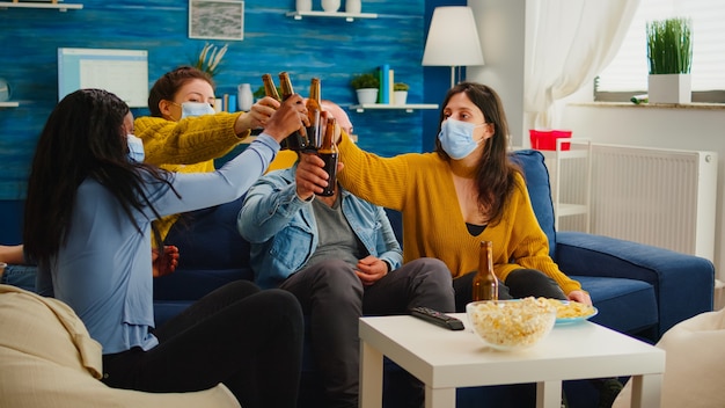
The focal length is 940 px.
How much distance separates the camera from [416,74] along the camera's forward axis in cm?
620

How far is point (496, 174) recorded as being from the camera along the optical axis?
10.1 ft

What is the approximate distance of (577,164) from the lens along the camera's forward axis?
5211 mm

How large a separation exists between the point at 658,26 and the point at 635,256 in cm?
156

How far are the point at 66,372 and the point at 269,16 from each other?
4154 millimetres

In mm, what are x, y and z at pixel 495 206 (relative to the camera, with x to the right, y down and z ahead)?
(429, 9, 3045)

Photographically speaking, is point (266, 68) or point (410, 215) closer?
point (410, 215)

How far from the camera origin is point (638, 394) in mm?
2129

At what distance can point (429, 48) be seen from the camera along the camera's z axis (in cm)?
578

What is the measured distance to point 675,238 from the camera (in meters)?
4.42

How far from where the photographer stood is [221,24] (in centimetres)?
569

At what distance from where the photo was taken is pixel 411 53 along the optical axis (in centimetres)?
617

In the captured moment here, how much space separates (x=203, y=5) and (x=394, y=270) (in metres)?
3.22

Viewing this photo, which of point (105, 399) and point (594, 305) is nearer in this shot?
point (105, 399)

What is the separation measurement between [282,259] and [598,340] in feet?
3.76

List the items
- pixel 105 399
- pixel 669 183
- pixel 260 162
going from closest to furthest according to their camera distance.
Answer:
pixel 105 399
pixel 260 162
pixel 669 183

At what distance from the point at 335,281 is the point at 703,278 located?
138 cm

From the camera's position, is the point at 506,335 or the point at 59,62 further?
the point at 59,62

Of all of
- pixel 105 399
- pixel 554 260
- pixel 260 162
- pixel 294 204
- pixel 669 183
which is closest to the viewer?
pixel 105 399

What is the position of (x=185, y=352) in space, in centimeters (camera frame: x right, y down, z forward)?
(-40, 34, 215)

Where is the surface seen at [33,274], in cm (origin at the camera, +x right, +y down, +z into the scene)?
(-99, 21, 283)

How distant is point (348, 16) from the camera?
19.2ft

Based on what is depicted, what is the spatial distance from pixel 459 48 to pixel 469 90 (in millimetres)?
2664
